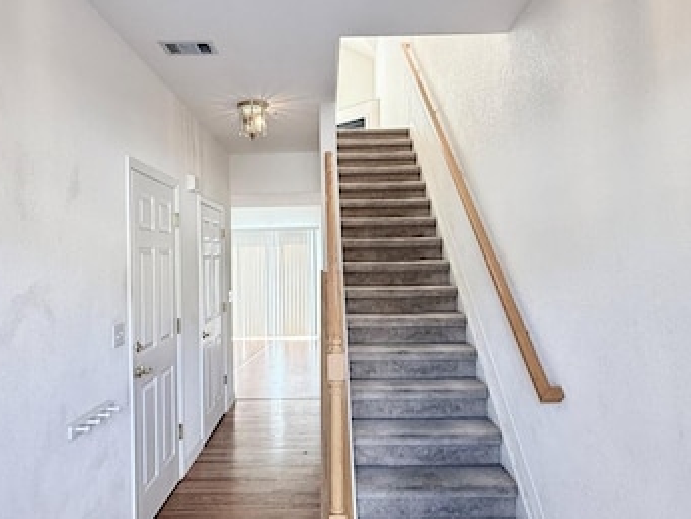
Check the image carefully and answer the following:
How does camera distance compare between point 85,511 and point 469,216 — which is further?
point 469,216

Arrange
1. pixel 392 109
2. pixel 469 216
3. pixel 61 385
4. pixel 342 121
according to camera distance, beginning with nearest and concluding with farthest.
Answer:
pixel 61 385, pixel 469 216, pixel 392 109, pixel 342 121

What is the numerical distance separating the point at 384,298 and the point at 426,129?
1.74 m

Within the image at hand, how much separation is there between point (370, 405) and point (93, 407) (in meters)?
1.41

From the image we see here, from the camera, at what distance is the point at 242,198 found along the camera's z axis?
574cm

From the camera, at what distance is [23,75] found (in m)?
1.73

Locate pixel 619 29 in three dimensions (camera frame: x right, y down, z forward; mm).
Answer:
(844, -714, 1684)

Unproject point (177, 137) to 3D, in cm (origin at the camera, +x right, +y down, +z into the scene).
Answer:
(-116, -83, 360)

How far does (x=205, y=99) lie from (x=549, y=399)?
9.37 feet

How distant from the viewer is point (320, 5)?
2270mm

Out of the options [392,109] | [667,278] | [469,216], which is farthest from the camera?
[392,109]

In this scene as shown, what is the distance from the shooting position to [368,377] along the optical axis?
314 cm

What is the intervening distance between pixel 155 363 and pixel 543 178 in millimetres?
2314

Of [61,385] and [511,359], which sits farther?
[511,359]

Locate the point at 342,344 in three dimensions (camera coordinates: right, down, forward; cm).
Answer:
(-2, 38, 240)

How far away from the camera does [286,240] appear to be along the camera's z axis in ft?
32.7

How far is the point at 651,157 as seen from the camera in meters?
1.53

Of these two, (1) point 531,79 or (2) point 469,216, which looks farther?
(2) point 469,216

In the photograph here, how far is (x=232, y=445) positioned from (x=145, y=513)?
141cm

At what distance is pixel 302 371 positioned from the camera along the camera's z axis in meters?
7.14

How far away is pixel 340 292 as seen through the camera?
2685mm

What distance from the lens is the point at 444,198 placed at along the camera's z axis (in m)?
4.04

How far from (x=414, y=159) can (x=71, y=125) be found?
11.7 feet
